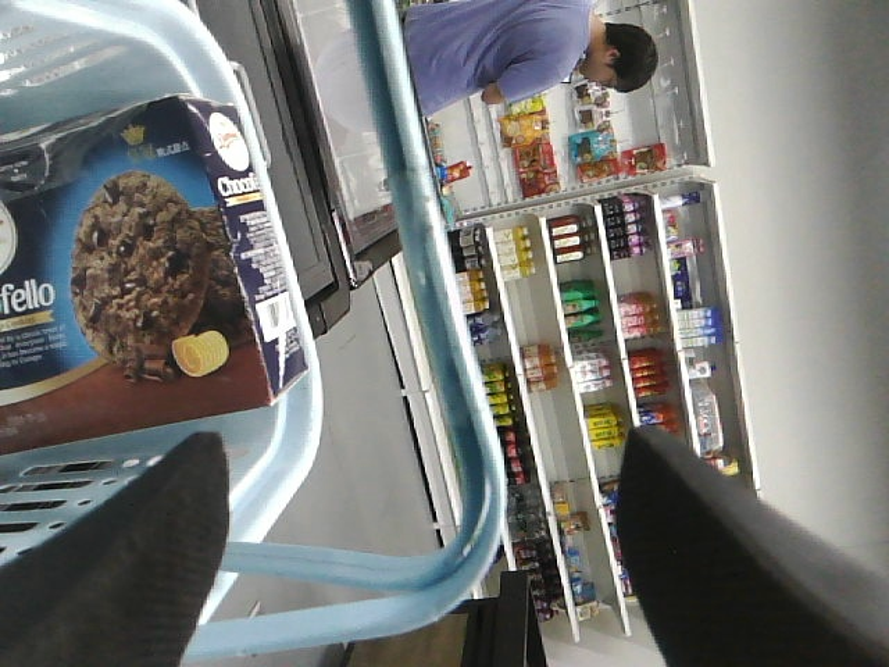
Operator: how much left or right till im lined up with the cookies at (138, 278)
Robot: 11.3 centimetres to the left
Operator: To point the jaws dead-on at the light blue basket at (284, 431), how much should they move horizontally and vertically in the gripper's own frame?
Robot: 6.2 centimetres to the left; 9.3 centimetres down
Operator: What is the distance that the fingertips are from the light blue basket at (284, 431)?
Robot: About 19.7 centimetres
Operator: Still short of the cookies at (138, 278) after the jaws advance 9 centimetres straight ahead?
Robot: Yes
